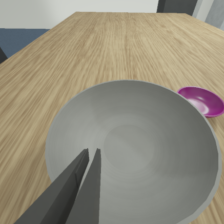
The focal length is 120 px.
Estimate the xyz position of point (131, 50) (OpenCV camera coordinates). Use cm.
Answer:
(7.5, -23.9, 45.7)

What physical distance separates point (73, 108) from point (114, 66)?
0.796 ft

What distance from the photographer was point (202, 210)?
86mm

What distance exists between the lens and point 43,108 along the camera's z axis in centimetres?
25.8

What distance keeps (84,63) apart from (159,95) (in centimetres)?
28.1

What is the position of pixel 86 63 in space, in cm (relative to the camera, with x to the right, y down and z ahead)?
(-7.9, -15.7, 39.1)

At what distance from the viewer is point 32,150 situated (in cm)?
19.4

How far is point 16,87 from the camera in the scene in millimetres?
311

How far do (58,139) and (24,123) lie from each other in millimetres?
124

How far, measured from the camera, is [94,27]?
69.8cm

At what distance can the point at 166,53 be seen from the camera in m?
0.435

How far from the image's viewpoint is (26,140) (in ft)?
0.681

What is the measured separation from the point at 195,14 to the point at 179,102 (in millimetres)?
2624

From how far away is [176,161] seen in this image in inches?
6.04

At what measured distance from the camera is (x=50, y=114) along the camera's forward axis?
0.244 m

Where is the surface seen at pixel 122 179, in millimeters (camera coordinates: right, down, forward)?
(14, 87, 153)
